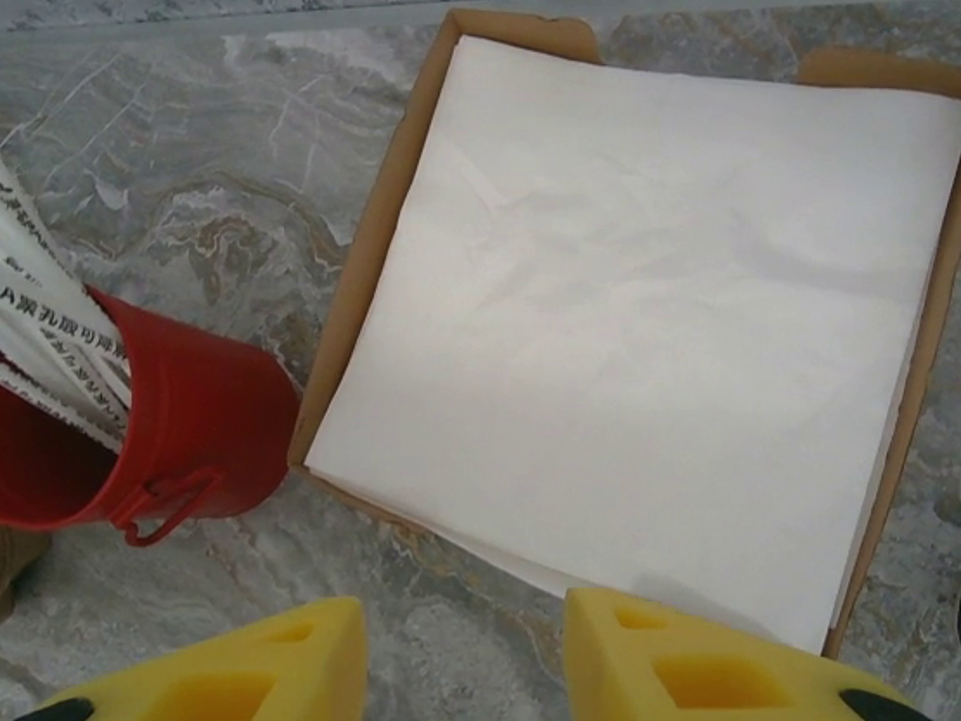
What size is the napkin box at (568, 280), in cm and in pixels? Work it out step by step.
True size ≈ 21.6 cm
Edges: (360, 223), (928, 378)
Size in pixels = √((928 - 360)² + (378 - 223)²) = 589 px
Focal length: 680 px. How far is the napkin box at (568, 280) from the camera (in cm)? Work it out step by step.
Distance = focal length × true size / size in pixels = 680 × 21.6 / 589 = 24.9 cm
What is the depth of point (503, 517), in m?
0.259
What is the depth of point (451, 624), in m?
0.302
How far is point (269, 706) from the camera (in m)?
0.063
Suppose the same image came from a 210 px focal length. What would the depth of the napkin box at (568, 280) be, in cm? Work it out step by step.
Distance = focal length × true size / size in pixels = 210 × 21.6 / 589 = 7.7 cm
